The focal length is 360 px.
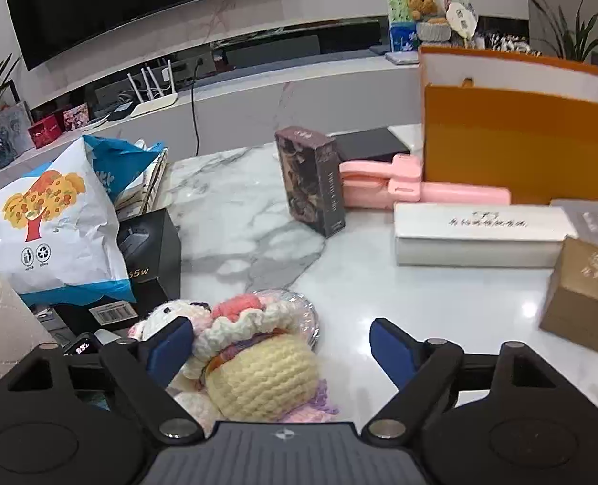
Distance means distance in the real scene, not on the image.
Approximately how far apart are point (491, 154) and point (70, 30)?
170.5 cm

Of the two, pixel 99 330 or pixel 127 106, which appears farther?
pixel 127 106

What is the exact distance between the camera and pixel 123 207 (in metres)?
0.347

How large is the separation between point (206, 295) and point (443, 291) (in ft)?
0.599

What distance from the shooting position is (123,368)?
79mm

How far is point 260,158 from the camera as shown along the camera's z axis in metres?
0.468

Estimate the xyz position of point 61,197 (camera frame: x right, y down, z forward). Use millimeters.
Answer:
(-176, -34, 221)

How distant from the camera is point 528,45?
1.192 m

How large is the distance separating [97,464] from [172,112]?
4.784ft

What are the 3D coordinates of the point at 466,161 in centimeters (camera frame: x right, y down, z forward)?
(17.0, -8.1, 32.5)

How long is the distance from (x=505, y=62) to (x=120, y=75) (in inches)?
63.69

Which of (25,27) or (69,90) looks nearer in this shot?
(25,27)

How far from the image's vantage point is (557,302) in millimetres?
180

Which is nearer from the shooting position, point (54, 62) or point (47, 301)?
point (47, 301)

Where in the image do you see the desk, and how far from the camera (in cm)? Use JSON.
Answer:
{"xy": [235, 217], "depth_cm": 36.3}

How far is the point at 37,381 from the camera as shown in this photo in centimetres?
7.1

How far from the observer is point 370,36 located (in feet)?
4.627

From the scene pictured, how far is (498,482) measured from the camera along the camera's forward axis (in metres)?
0.041
